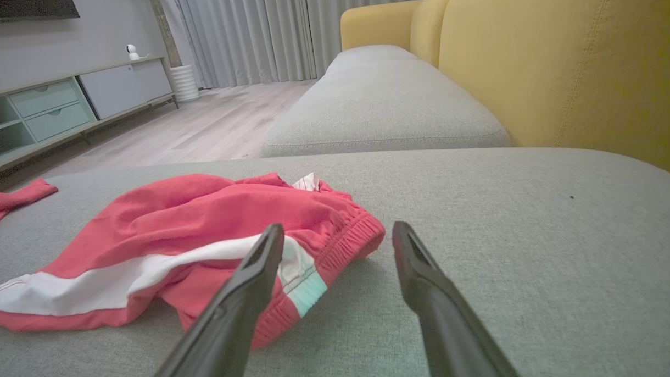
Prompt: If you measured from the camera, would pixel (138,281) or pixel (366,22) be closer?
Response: Pixel (138,281) is closer.

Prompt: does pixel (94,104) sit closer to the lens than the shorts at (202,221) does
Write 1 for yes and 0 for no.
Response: 0

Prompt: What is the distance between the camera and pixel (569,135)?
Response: Approximately 0.48 m.

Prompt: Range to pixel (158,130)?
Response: Roughly 2.14 m from the viewpoint.

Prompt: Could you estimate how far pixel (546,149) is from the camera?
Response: The depth is 0.38 m.

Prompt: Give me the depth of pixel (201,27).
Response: Looks like 3.41 m.

